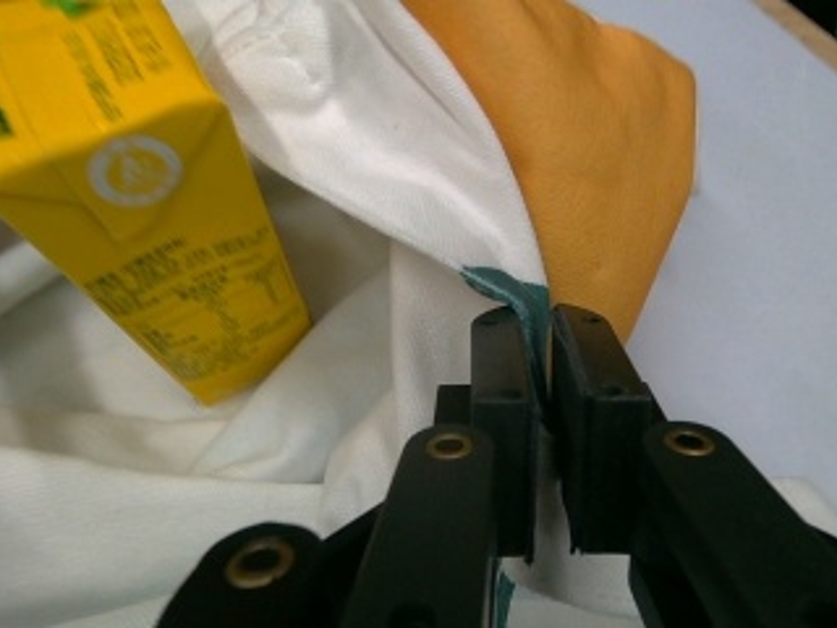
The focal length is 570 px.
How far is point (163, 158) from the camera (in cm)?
9.8
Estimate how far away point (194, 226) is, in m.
0.11
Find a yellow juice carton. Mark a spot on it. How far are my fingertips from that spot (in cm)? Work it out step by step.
Where the fingertips would meet: pixel (533, 347), depth ≈ 11.2 cm
Yellow juice carton: pixel (103, 197), depth ≈ 9.7 cm
Ahead = object depth − fingertip depth = 9.7 − 11.2 = -1.5 cm
Right of the fingertips ≈ -7.5 cm
Down from the fingertips ≈ -2.7 cm
Straight-line distance = √(ahead² + right² + down²) = √((-1.5)² + (-7.5)² + (-2.7)²) = 8.1 cm
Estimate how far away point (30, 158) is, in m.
0.09
